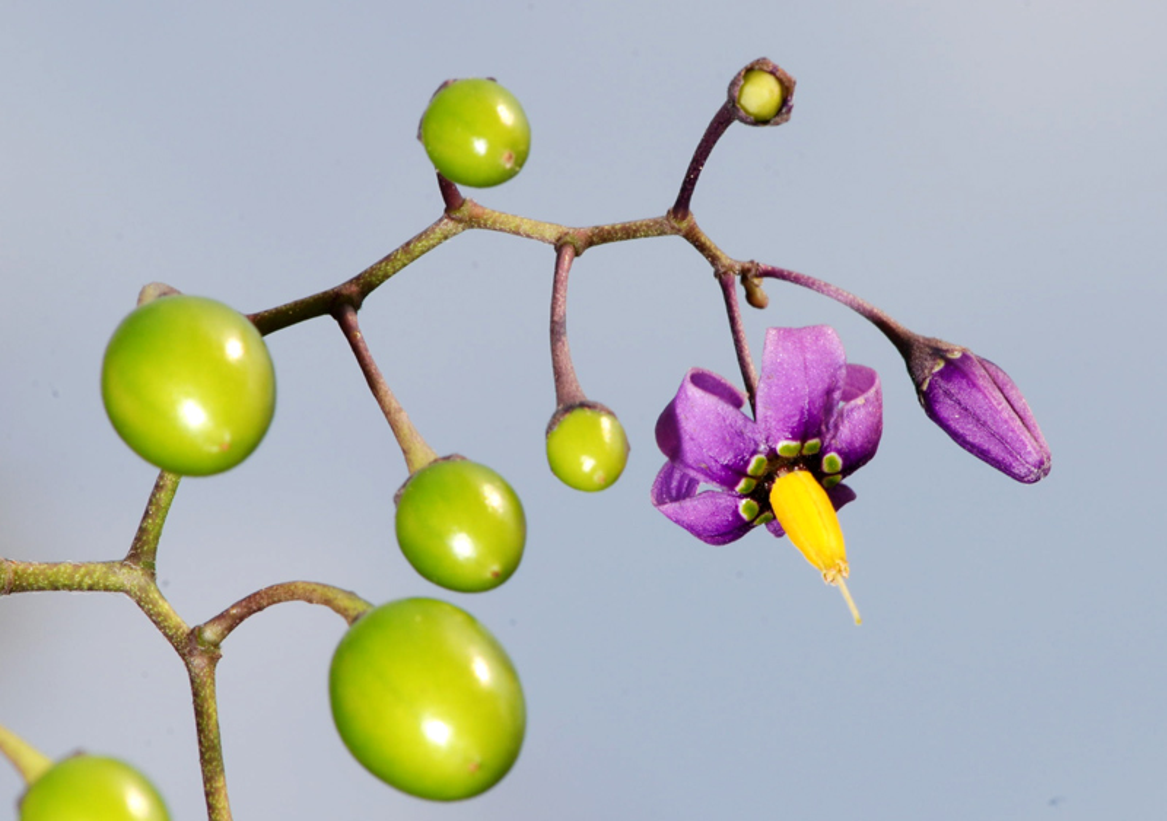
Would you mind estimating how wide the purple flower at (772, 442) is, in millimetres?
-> 13 millimeters
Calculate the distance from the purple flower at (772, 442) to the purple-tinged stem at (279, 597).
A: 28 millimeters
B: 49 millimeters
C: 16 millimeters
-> A: 28 millimeters
